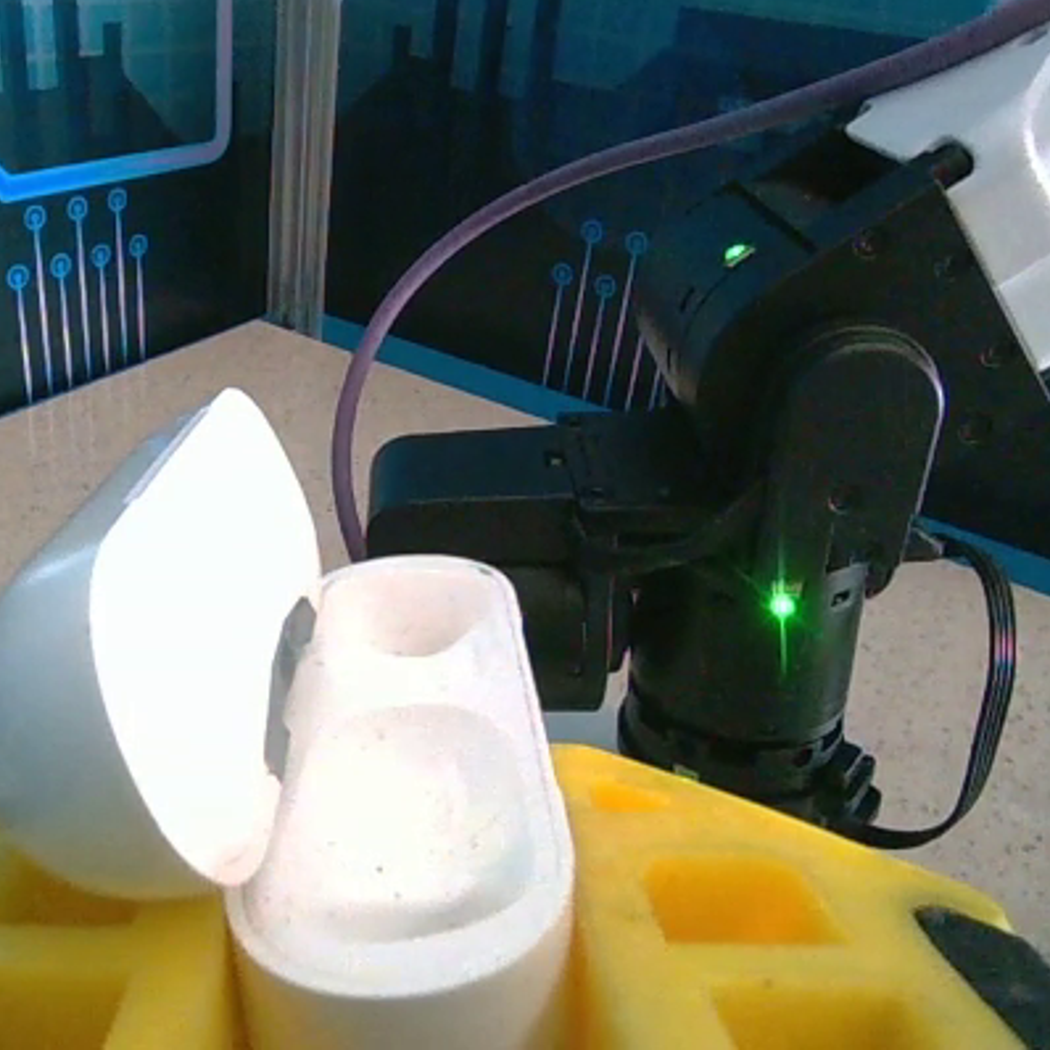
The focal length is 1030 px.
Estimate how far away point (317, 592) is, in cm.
9.8
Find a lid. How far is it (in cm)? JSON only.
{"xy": [204, 568], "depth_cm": 7.1}
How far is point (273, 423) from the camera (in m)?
0.733
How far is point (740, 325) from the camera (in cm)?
20.4
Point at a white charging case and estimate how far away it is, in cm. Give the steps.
Pixel: (199, 713)
Edges: (56, 538), (562, 969)
Size in pixels = sqrt((562 - 56)^2 + (969 - 538)^2) = 665 px
Actual size: about 3.8 cm
Depth = focal length * actual size / size in pixels = 1030 * 3.8 / 665 = 5.9 cm
